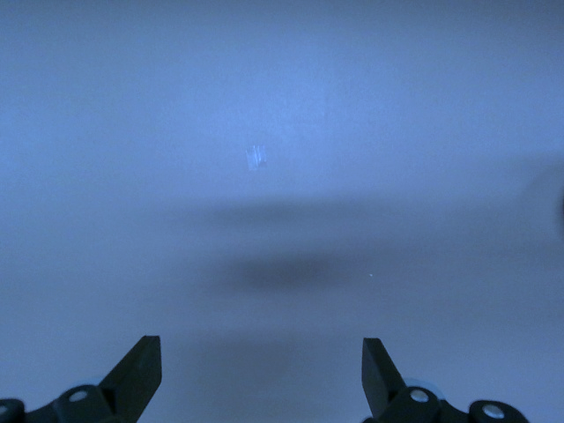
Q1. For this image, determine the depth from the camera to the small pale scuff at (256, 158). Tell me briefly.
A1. I'd say 43.5 centimeters.

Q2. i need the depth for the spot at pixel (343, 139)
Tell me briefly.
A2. I'd say 43.1 centimeters.

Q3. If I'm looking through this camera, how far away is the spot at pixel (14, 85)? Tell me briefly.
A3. 42.1 centimeters.

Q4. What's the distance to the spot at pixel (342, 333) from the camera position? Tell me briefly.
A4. It's roughly 47.7 centimeters from the lens.

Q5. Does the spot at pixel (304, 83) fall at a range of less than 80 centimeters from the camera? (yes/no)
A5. yes

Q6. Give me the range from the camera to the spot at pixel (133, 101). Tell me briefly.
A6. About 42.4 centimeters.

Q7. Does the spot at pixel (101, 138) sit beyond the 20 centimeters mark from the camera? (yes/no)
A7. yes

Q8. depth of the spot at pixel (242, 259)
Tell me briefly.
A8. About 46.0 centimeters.

